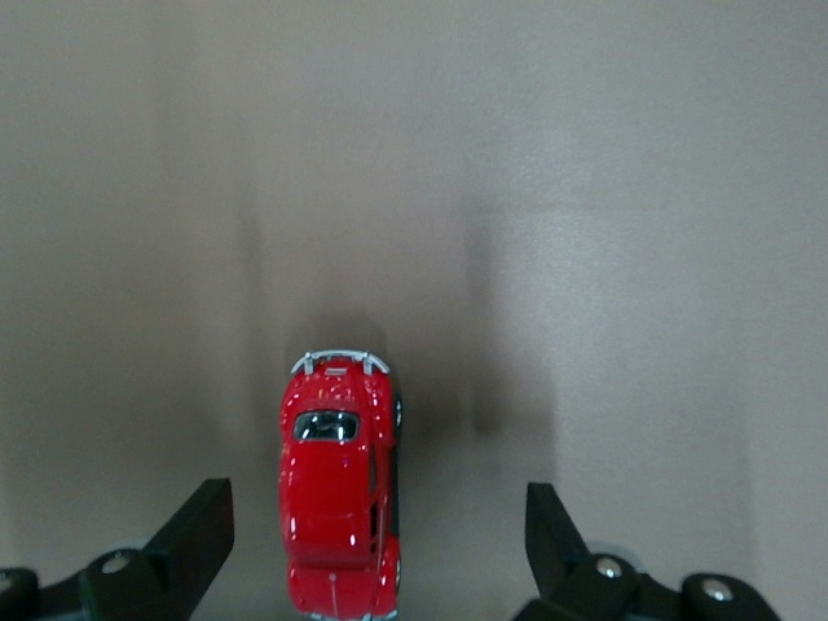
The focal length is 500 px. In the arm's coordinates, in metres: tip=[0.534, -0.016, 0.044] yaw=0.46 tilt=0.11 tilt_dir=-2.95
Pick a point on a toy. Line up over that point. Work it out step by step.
Toy: pixel (339, 485)
Spot straight below the gripper: (395, 463)
Gap right in the picture ≈ -0.017 m
Gap up in the picture ≈ 0.000 m
Picture right, in the arm's axes = (cos(yaw), sin(yaw)) = (cos(0.46), sin(0.46)) = (0.896, 0.444)
Picture up, in the arm's axes = (-sin(yaw), cos(yaw)) = (-0.444, 0.896)
Move = gap right · picture right + gap up · picture up = -0.017 · (0.896, 0.444) + 0.000 · (-0.444, 0.896) = (-0.015, -0.008) m
Target = tip + move = (0.534, -0.016) + (-0.015, -0.008) = (0.519, -0.024) m
Length of the move = √((-0.015)² + (-0.008)²) = 0.017 m
Lined up to begin with (within 0.02 m)? 0.017 < 0.02, so yes
